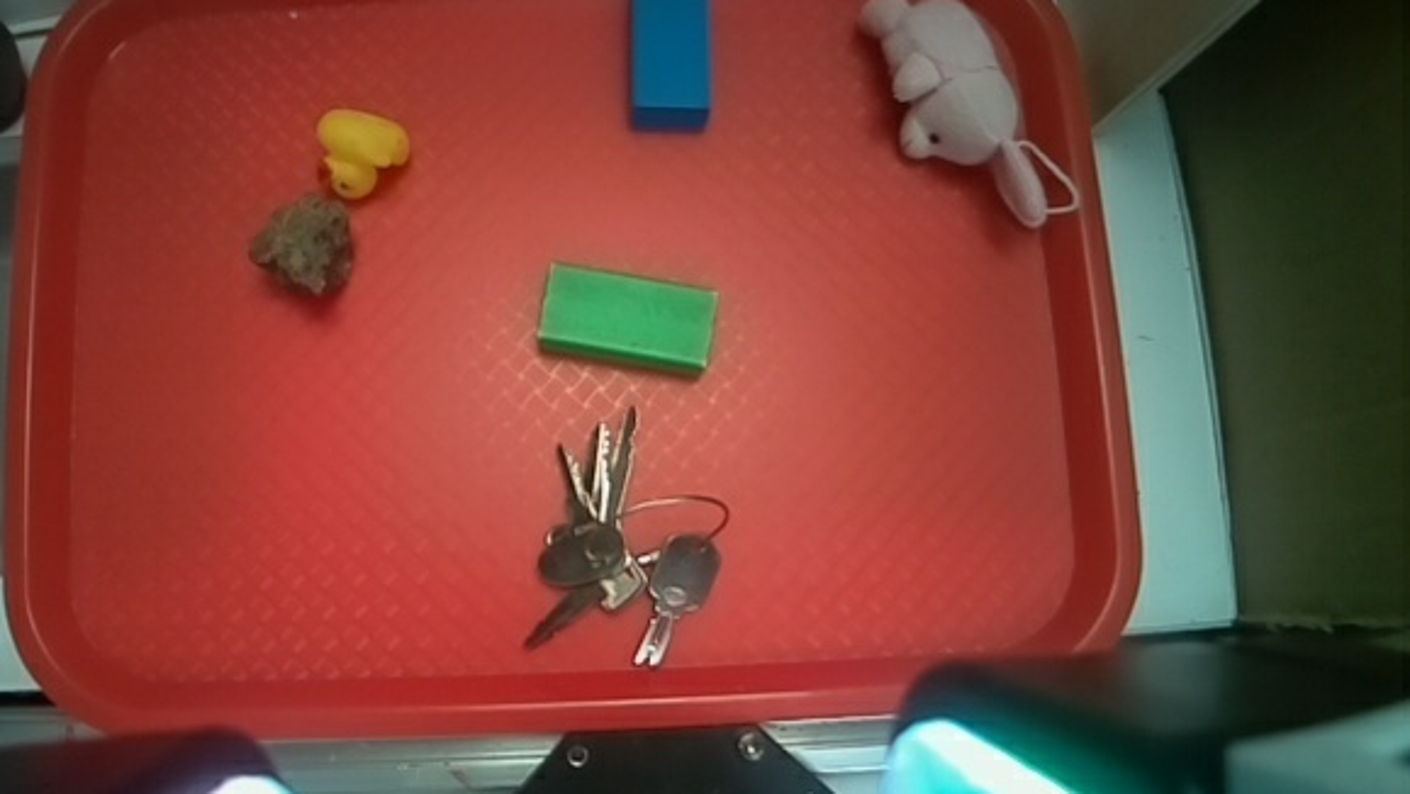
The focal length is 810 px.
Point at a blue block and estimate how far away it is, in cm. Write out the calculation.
Location: (668, 47)
Edges: (631, 52), (709, 52)
Apparent size = 709 - 631 = 78 px
Actual size: about 3.0 cm
Distance = focal length * actual size / apparent size = 810 * 3.0 / 78 = 31.2 cm
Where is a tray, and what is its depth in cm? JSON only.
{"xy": [110, 636], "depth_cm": 28.3}
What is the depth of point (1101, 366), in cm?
28.9
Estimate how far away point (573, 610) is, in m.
0.285
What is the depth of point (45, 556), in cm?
27.8
